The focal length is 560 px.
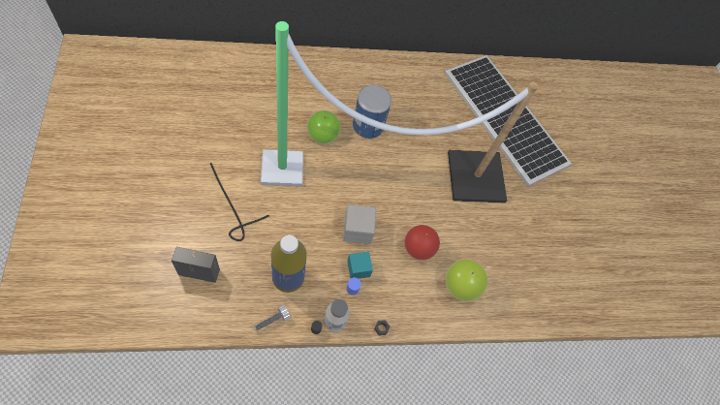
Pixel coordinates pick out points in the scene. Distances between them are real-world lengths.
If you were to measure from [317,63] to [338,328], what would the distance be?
25.90 inches

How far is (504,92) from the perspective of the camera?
137.4 centimetres

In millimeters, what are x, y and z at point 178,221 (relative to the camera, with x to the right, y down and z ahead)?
(-368, 38, 1137)

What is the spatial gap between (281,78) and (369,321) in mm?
491

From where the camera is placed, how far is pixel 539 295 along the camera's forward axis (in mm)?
1161

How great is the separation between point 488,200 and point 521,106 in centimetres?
27.8

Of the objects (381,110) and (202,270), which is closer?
(202,270)

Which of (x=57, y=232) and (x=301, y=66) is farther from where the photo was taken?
(x=57, y=232)

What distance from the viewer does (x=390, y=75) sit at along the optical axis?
1.37m

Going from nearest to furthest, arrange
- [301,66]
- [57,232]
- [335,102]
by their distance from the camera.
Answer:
[301,66], [335,102], [57,232]

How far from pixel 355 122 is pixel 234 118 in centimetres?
27.2

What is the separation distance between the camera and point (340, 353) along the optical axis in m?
1.94

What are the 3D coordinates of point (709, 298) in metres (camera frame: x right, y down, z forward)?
(0.758, 0.209, 1.206)

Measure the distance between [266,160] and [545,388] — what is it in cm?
136.4

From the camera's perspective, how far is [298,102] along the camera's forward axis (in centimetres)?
130.4

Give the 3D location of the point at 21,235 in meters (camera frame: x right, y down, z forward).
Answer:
(-0.653, 0.064, 1.085)

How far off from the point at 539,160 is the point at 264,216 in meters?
0.64

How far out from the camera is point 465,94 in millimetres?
1358

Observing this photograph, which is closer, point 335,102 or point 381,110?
point 335,102

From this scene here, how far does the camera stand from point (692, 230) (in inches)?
50.38

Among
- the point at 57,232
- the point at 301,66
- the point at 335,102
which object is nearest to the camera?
the point at 301,66

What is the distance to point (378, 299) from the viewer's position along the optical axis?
1115 mm

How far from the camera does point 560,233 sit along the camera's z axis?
1233mm
